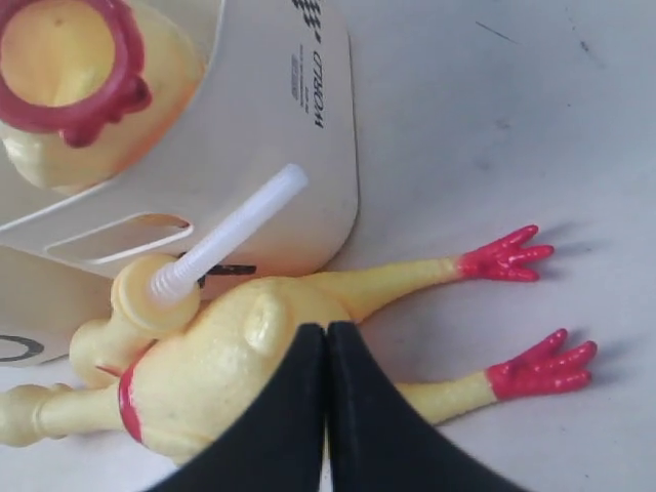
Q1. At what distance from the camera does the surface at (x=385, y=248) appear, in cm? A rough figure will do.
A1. 29 cm

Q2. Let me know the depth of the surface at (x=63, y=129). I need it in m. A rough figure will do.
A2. 0.15 m

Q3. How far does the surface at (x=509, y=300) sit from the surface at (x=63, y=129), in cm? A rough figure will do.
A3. 20 cm

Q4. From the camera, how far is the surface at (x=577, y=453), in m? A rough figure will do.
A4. 0.20 m

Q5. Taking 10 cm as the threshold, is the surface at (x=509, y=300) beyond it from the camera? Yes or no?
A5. yes

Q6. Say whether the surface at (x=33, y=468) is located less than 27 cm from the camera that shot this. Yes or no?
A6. no

